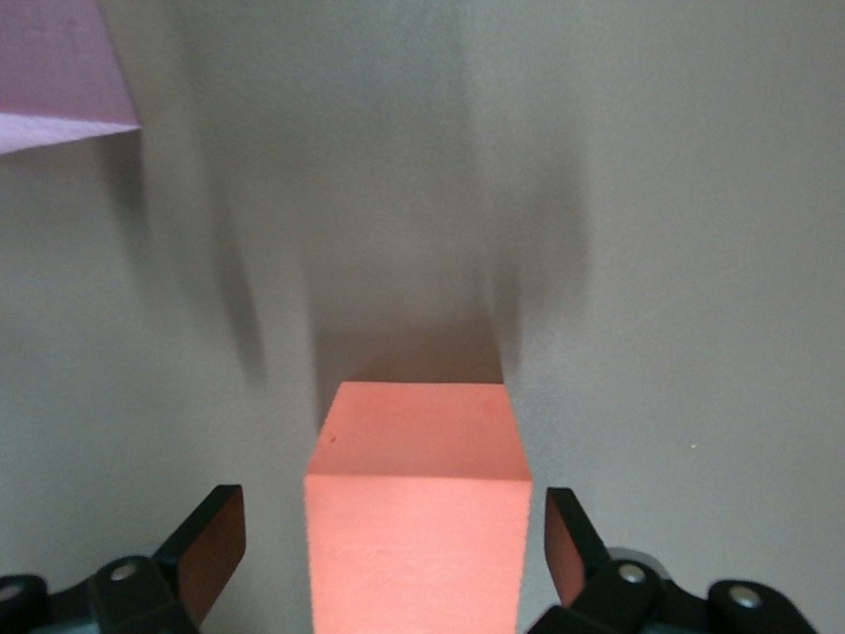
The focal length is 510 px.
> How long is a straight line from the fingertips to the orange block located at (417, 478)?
1.4 inches.
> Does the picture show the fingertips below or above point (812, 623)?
Above.
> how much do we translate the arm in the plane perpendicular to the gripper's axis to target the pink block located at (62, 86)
Left 3.3 inches / up 5.0 inches.
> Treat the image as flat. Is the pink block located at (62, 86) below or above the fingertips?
Above.
